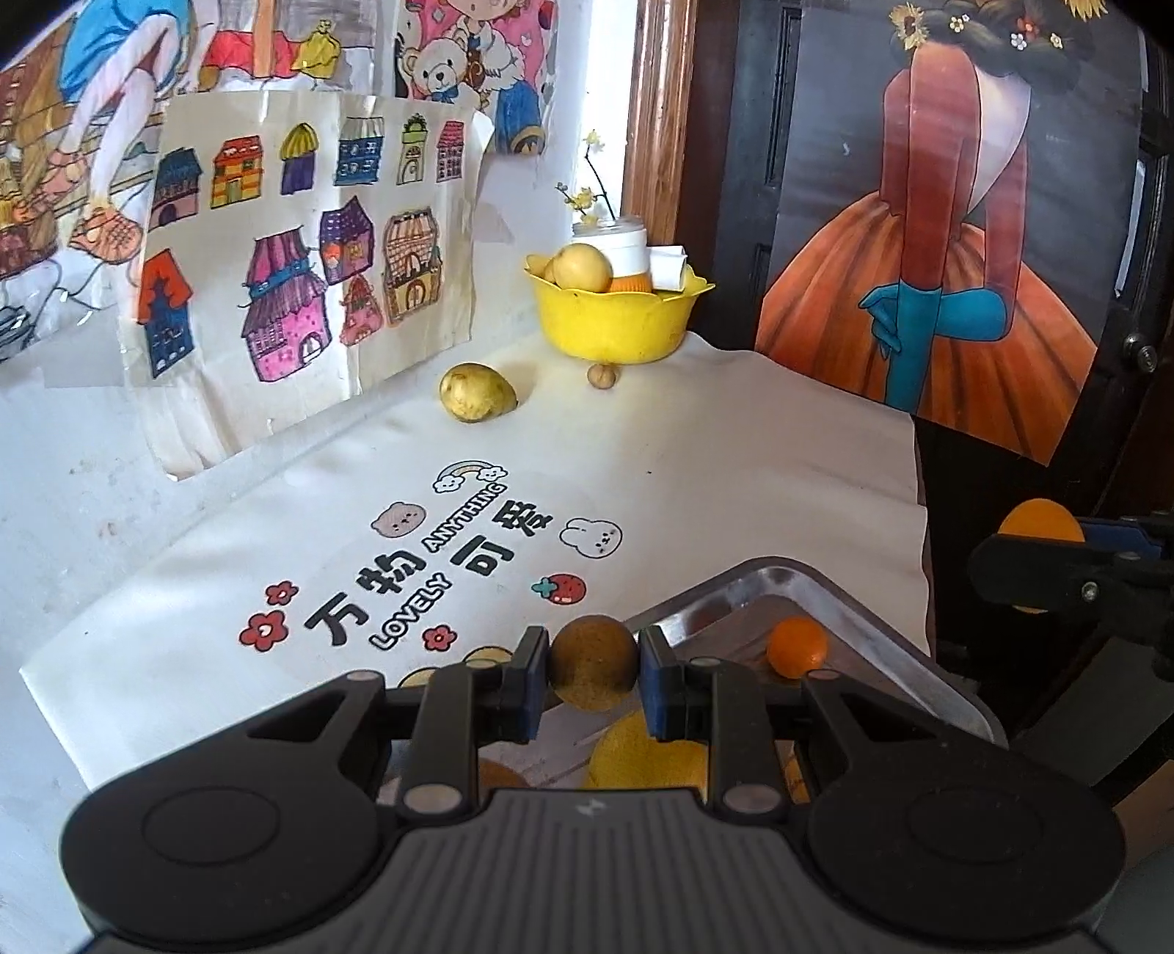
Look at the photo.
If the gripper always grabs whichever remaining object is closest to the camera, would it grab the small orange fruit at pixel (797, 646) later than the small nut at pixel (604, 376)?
No

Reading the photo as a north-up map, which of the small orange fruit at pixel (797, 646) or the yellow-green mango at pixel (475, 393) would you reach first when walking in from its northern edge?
The yellow-green mango

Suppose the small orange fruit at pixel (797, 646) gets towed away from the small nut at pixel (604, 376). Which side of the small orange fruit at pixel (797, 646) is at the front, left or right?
Right

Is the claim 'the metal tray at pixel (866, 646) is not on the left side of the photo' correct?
Yes

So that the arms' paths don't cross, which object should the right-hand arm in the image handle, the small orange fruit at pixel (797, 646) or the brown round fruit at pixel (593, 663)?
The small orange fruit

